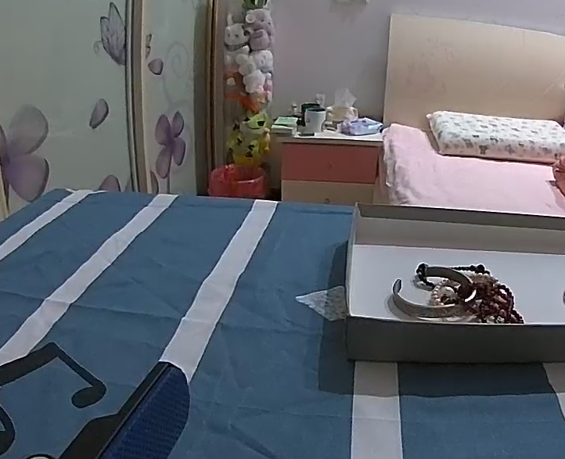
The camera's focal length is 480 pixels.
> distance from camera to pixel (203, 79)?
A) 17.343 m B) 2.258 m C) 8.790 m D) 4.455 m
B
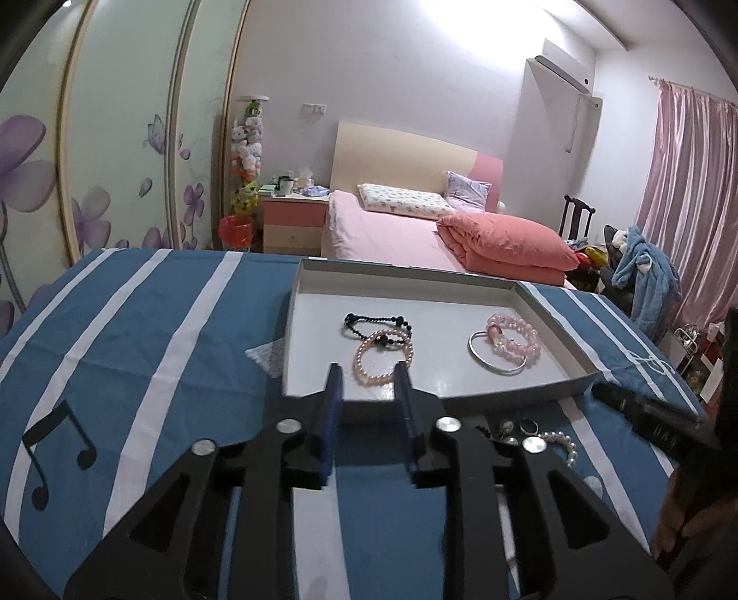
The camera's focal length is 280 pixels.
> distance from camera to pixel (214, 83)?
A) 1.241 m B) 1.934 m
A
